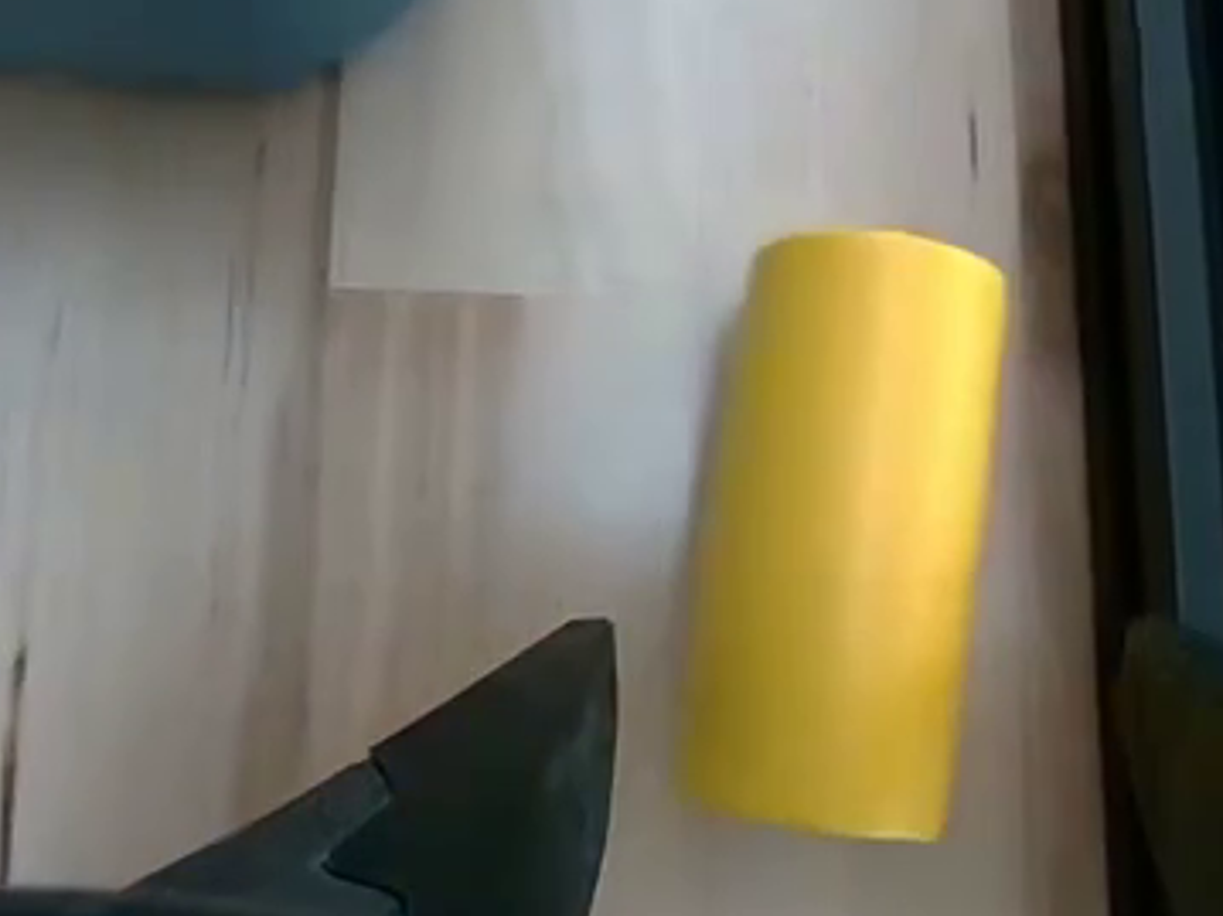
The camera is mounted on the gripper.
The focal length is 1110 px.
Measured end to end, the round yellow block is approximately 64 mm.
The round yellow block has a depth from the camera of 118 mm.
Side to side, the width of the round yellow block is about 31 mm.
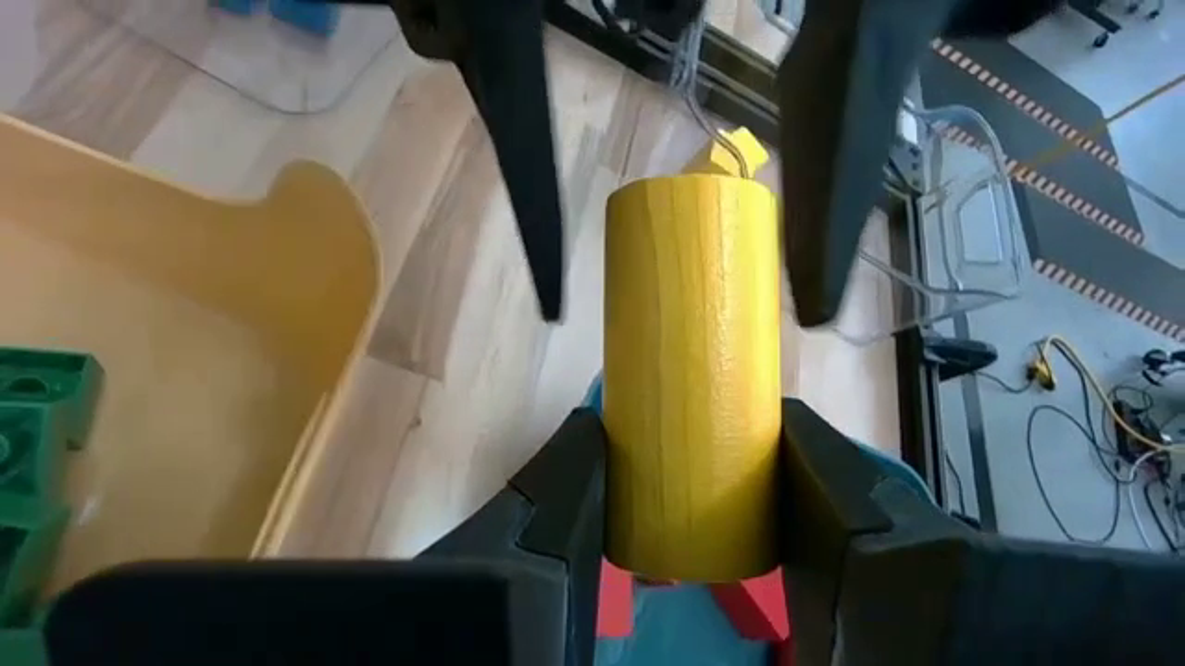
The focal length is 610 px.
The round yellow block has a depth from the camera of 90 mm.
